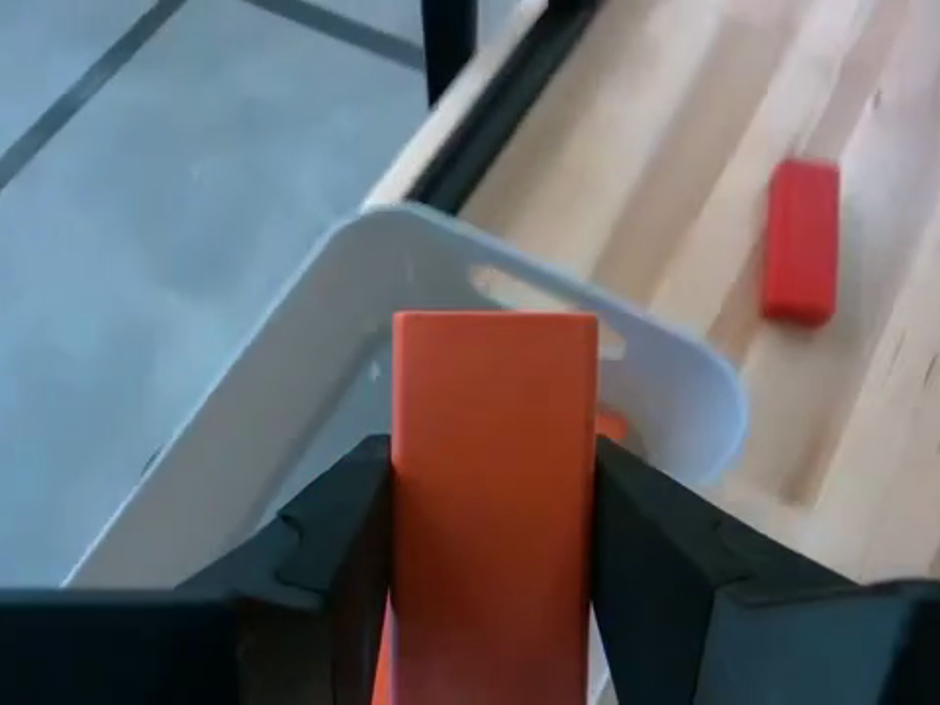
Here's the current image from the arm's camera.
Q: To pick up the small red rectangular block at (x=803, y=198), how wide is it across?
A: About 2.8 cm.
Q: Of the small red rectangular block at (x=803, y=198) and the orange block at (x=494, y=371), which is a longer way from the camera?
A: Farther: the small red rectangular block
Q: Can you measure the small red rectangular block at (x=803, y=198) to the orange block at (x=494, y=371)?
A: My estimate is 25.0 cm.
